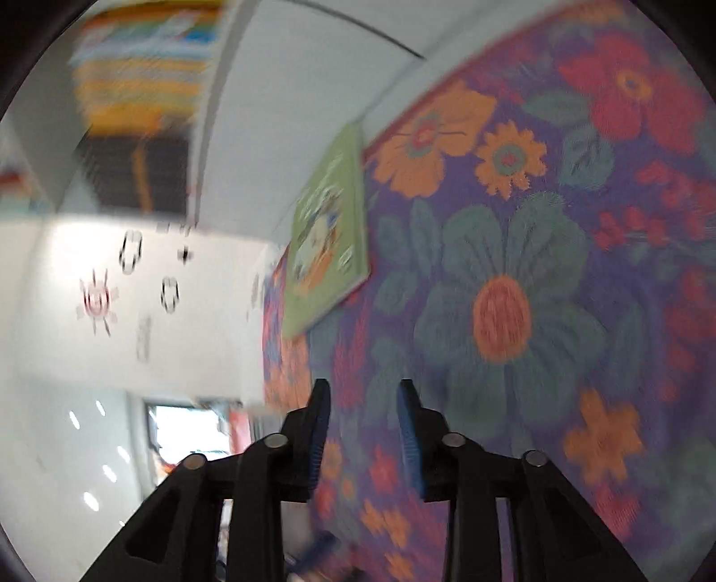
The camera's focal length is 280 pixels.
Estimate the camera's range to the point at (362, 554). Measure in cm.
13.7 centimeters
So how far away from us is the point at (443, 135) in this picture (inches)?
4.7 inches
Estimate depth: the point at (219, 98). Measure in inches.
8.3 inches
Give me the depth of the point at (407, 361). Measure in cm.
13.0 centimeters
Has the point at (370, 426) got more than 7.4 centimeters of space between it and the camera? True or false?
True
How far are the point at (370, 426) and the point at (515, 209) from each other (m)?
0.132 meters
